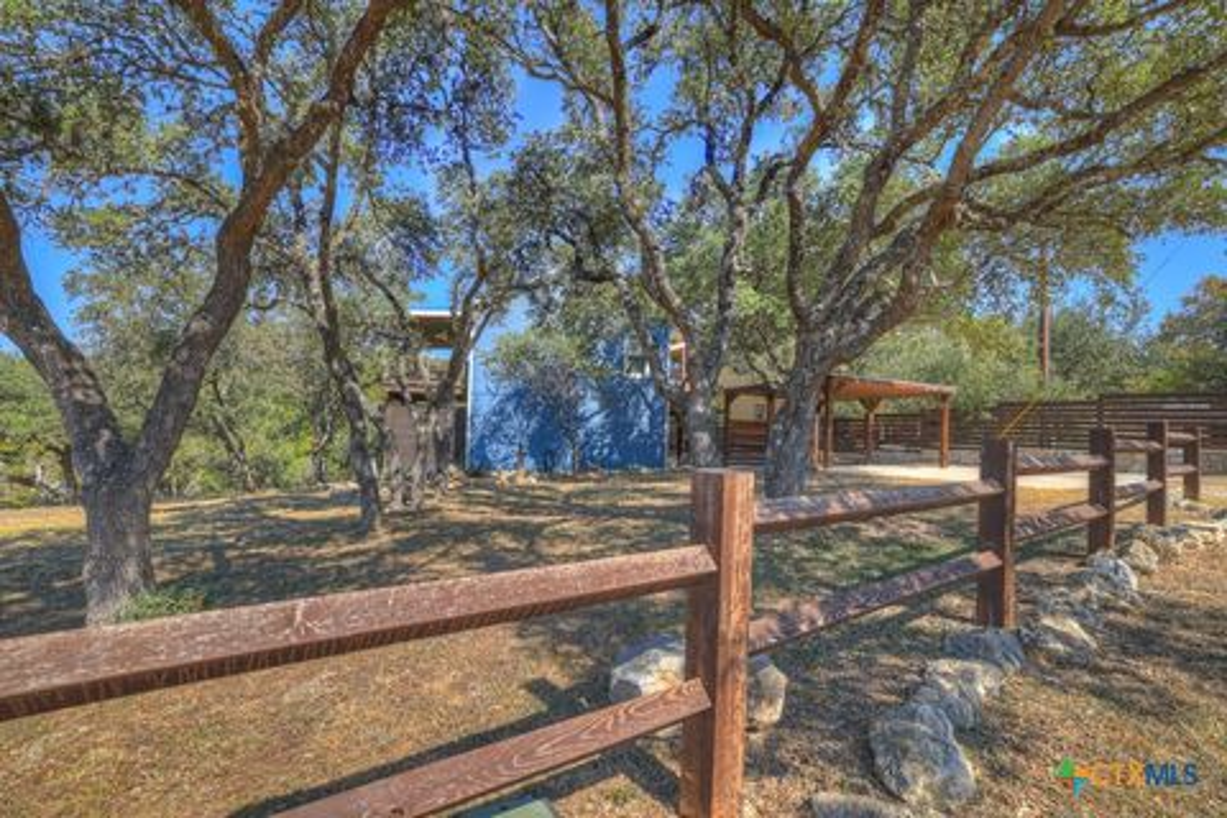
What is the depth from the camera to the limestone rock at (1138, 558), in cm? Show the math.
Opposite edges: (1125, 544), (1155, 571)
True size across the view ≈ 32.4 cm
Size in the image = sqrt((1155 - 1125)^2 + (571 - 544)^2) = 40 px
Focal length ≈ 590 px
Distance from the camera = focal length * true size / size in the image = 590 * 32.4 / 40 = 477.9 cm
